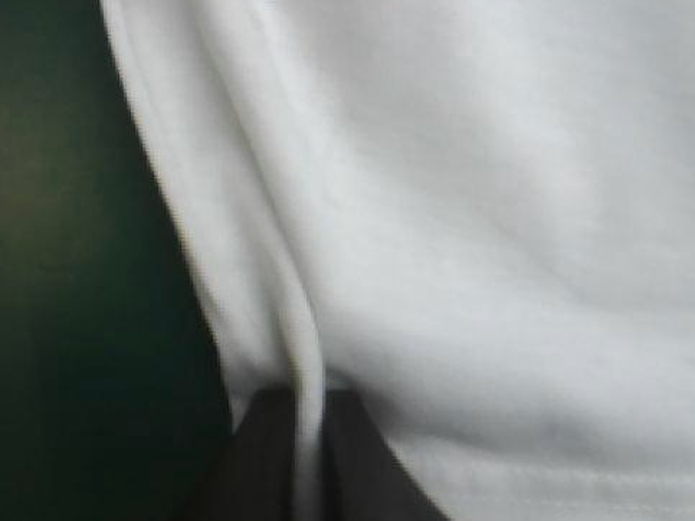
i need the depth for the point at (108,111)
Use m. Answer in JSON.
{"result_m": 0.107}

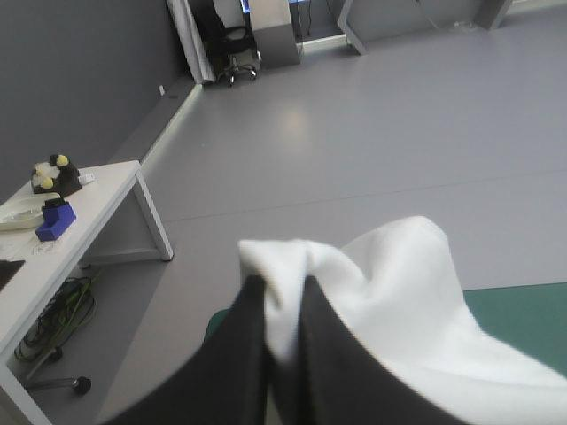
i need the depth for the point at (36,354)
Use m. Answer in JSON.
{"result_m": 2.100}

